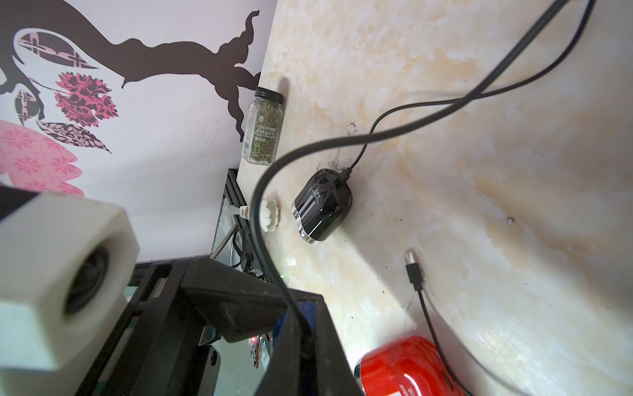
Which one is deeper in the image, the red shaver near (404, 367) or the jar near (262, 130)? The jar
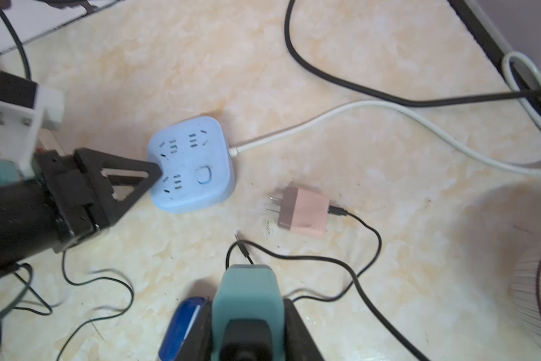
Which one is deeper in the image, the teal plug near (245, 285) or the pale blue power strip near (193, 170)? The pale blue power strip
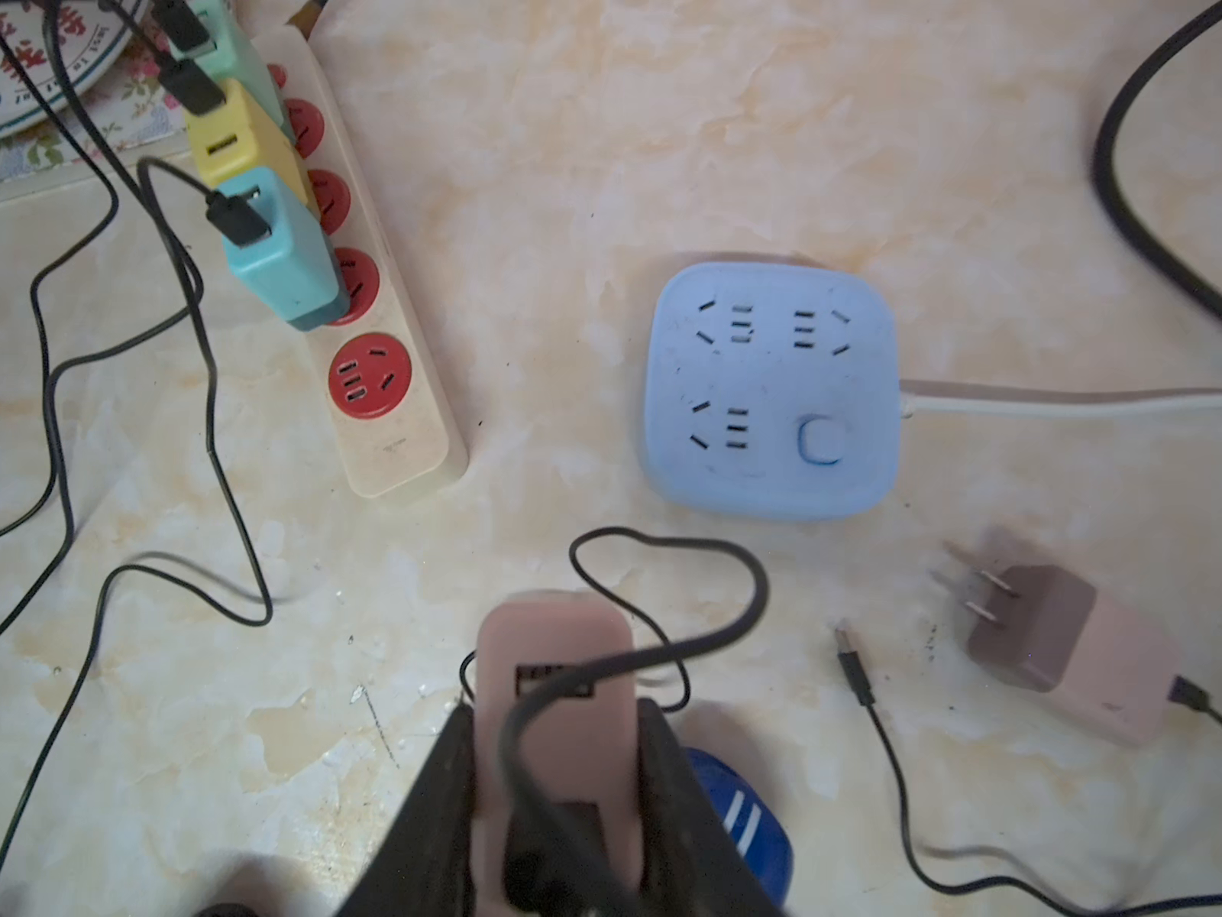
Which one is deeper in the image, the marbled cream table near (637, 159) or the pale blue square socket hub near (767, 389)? The marbled cream table
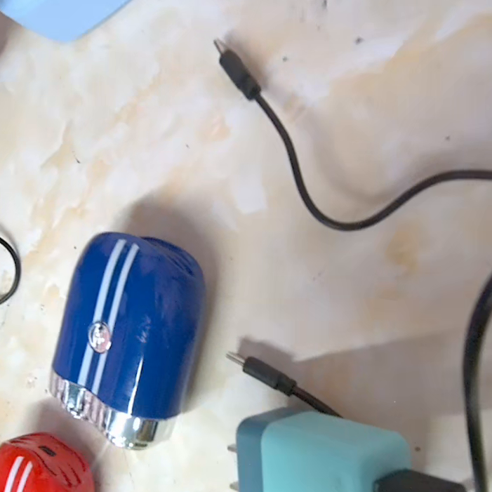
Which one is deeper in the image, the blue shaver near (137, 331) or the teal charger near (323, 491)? The blue shaver
